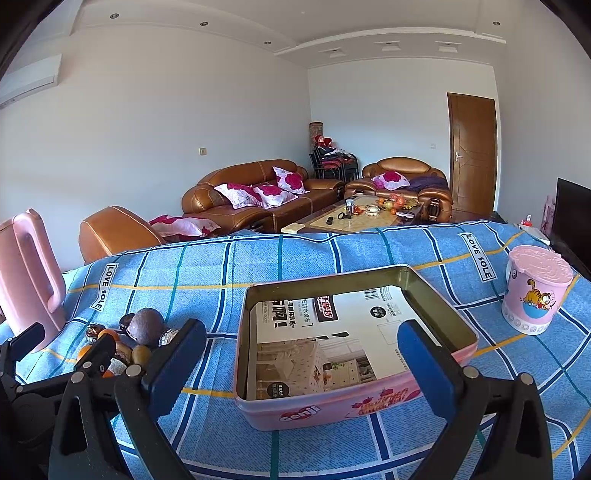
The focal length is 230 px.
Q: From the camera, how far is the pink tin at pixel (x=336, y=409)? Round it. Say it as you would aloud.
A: Thirteen centimetres.
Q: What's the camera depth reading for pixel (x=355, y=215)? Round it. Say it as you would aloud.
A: One hundred seventy-two centimetres.
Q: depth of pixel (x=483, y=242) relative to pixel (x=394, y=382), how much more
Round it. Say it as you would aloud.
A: Eighteen centimetres.
